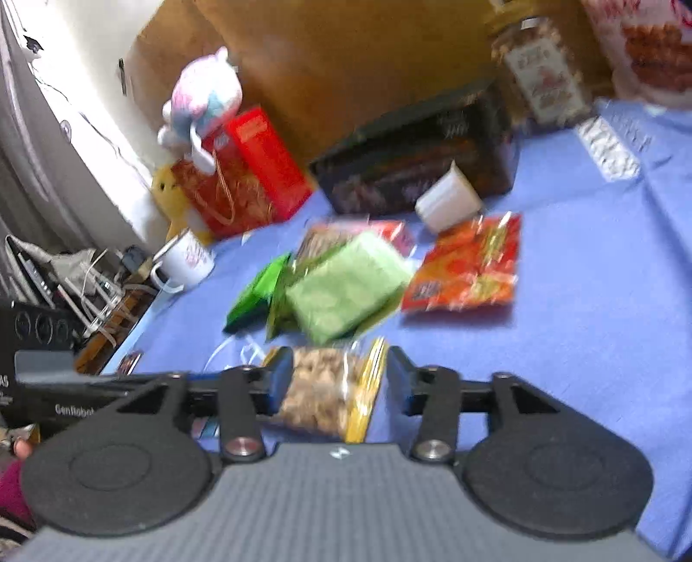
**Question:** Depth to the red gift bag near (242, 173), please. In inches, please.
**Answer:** 19.1 in.

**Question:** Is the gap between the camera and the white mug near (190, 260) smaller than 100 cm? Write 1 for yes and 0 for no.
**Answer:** 1

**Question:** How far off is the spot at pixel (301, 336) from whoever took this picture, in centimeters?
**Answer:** 24.1 cm.

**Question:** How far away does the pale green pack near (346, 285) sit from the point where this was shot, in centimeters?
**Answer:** 21.7 cm.

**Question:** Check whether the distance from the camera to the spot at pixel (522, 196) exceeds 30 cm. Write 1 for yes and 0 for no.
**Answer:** 0

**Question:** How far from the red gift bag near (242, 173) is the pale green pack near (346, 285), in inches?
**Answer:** 14.0 in.

